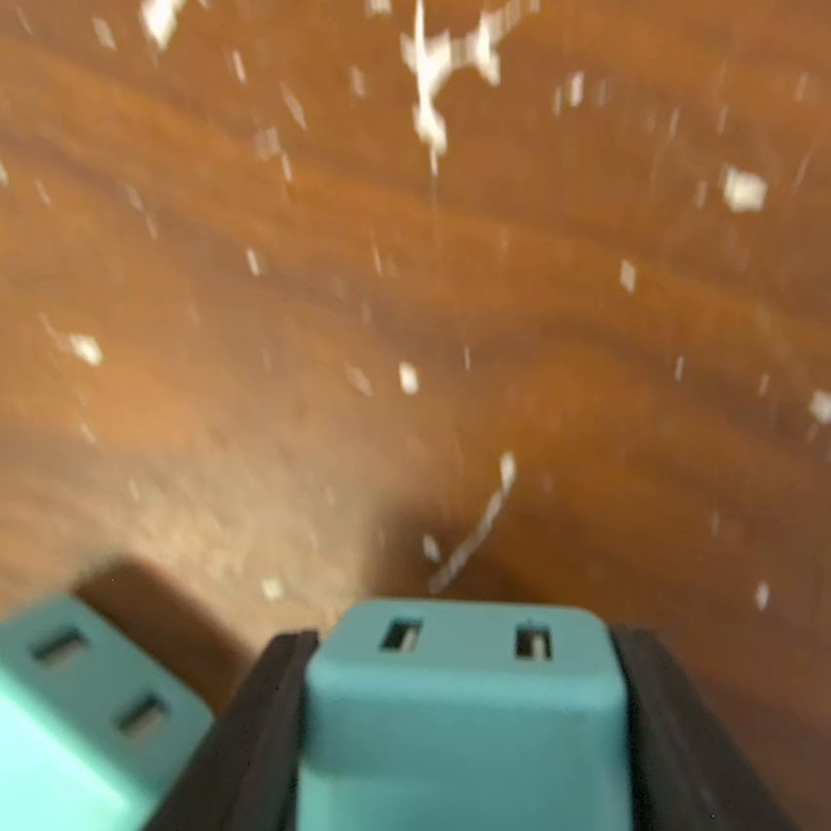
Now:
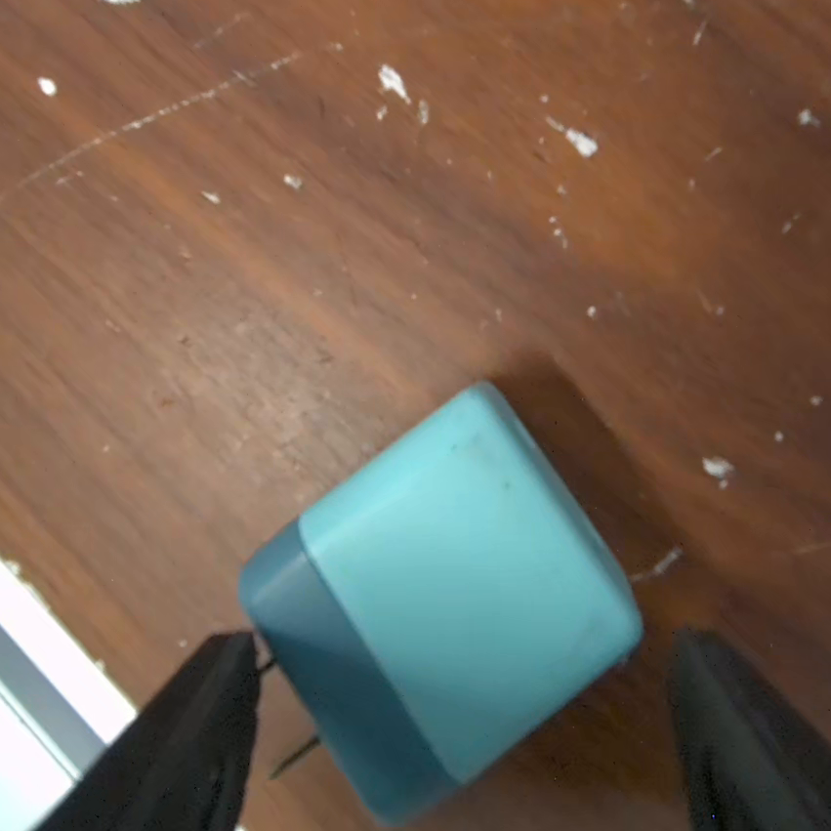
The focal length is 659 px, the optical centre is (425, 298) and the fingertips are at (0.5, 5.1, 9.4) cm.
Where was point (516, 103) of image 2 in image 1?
[26, 338]
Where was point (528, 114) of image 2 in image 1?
[38, 343]
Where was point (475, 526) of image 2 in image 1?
out of view
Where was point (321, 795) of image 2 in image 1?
out of view
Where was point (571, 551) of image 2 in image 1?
[65, 754]
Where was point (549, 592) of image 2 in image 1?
[54, 799]
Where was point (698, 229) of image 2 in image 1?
[198, 389]
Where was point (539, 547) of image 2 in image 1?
[35, 762]
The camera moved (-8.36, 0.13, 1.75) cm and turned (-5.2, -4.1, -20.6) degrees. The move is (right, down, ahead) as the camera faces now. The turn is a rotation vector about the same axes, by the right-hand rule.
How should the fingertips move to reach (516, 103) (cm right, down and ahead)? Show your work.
Same point in image 1: (26, 338)
Lens distortion: small
Without the rotation = (26, 338) rotated by (5.2, 4.1, 20.6) degrees = (106, 149)
Disparity in x = 106 − 516 = -410 px
Pixels from centre = 106 − 425 = -319 px
Depth = (focal length × move right − pixels from centre × move ahead) ÷ disparity = (659 × (-8.36) − (-319) × 1.75) ÷ (-410) = (-5509.24 − (-558.25)) ÷ (-410) = -4950.99 ÷ (-410) = 12.1 cm
Right of the camera ≈ 1.7 cm
Down from the camera ≈ -3.3 cm
Offset = (right, down, depth) − fingertips = (1.7, -3.3, 12.1) − (0.5, 5.1, 9.4) = (1.2, -8.4, 2.7) cm
Is that point where the fingertips would close? no
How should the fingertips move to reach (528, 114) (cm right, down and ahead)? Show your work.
Same point in image 1: (38, 343)
Lens distortion: small
Without the rotation = (38, 343) rotated by (5.2, 4.1, 20.6) degrees = (115, 157)
Disparity in x = 115 − 528 = -413 px
Pixels from centre = 115 − 425 = -310 px
Depth = (focal length × move right − pixels from centre × move ahead) ÷ disparity = (659 × (-8.36) − (-310) × 1.75) ÷ (-413) = (-5509.24 − (-542.5)) ÷ (-413) = -4966.74 ÷ (-413) = 12.0 cm
Right of the camera ≈ 1.9 cm
Down from the camera ≈ -3.1 cm
Offset = (right, down, depth) − fingertips = (1.9, -3.1, 12.0) − (0.5, 5.1, 9.4) = (1.4, -8.2, 2.6) cm
Is that point where the fingertips would close? no
